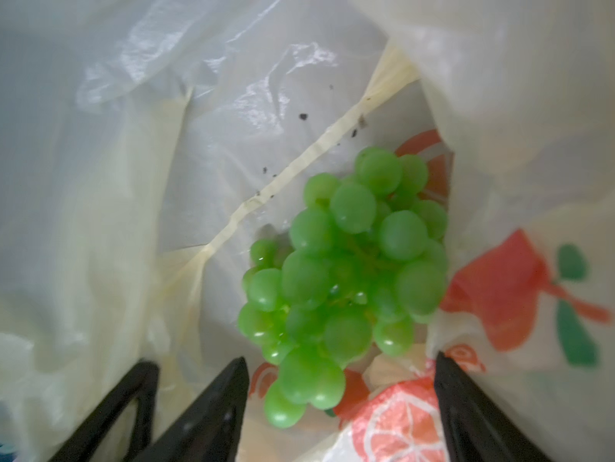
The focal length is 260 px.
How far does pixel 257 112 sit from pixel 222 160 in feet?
0.14

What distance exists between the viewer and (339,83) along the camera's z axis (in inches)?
5.65

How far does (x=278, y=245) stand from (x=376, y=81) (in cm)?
11.1

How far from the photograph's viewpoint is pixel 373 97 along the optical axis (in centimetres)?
13.6

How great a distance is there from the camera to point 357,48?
0.14 meters

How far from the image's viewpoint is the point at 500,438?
0.06 meters

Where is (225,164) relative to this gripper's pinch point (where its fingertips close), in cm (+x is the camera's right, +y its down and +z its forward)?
(-6.9, -9.4, 9.9)

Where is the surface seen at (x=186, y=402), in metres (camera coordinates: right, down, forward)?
(-0.097, 0.130, 0.225)

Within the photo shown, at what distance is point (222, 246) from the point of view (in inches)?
8.33

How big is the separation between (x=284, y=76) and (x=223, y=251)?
0.13m

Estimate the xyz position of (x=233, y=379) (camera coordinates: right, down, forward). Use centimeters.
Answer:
(-2.4, 4.6, 9.0)

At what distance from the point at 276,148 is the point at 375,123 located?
67mm

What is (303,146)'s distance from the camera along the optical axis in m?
0.16

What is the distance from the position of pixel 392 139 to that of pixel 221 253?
151mm

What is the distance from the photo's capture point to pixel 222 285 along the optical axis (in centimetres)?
21.8

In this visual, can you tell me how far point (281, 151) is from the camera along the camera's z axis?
0.556 feet

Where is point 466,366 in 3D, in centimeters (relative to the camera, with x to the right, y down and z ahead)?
(6.5, 5.1, 10.0)

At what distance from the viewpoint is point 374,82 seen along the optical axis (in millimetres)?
134
